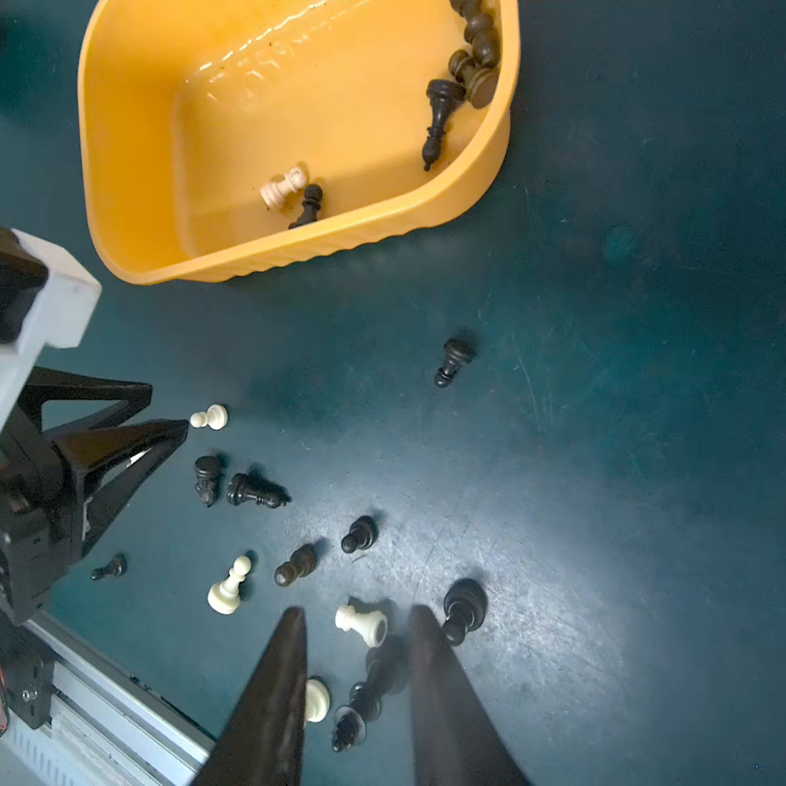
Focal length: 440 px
How far left/right must the TCP travel to sit in line with the dark pawn @ (467,598) (centimetres)? No need to be exact.
6 cm to the right
How far left/right must the TCP travel to sit in line with the black pawn @ (302,563) (centimetres)? No need to be exact.
3 cm to the left
How far ahead, along the approach direction, is the dark pawn @ (467,598) from the gripper fingers (centimetres)? No need to be exact.
10 cm
Suppose you drive the end effector forward by 8 cm. Would you still come up short of the black pawn @ (302,563)?
yes
